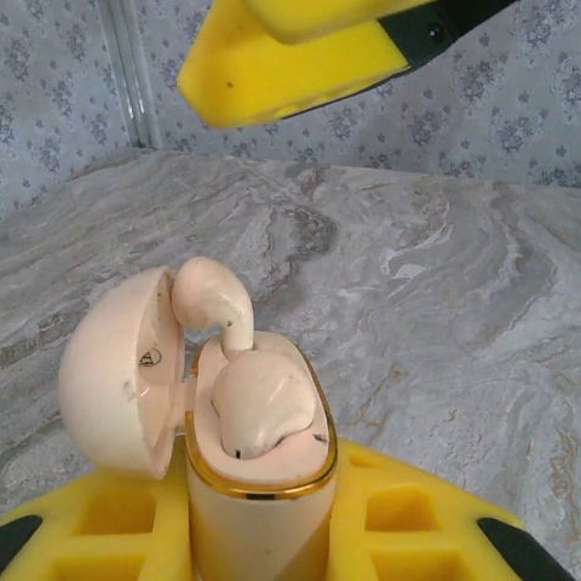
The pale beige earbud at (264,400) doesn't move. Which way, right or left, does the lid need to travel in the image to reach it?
right
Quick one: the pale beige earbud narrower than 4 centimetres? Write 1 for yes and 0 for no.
1
